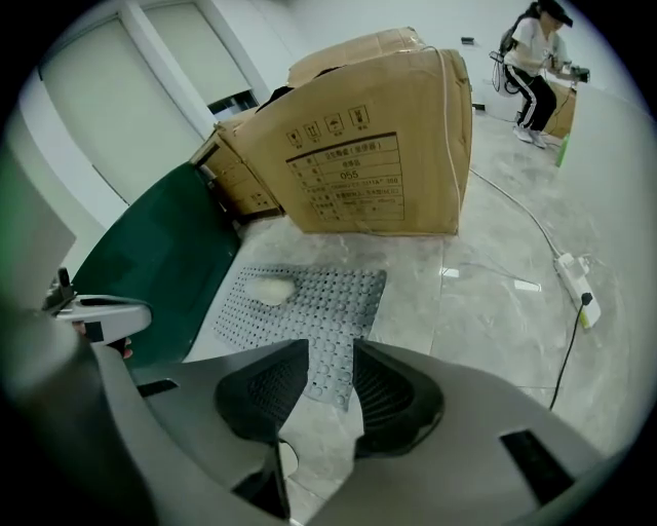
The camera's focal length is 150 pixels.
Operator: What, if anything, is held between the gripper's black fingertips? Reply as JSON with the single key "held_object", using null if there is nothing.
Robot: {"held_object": null}
Operator: depth of the spot @ <379, 164>
No need to be exact.
Robot: 29cm
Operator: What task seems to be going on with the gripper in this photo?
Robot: The gripper seems to be reaching toward a small white object on a grey mat, perhaps to pick it up.
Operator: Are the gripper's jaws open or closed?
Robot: Partly open
Operator: How much further away from here is the spot at pixel <397, 236> than the spot at pixel <459, 166>? No need to be exact.
Robot: 24cm
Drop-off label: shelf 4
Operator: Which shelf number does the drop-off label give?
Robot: Shelf 4
Operator: Could you check if the spot at pixel <384, 159> is closer to the camera than 17cm? Yes or no?
Robot: No
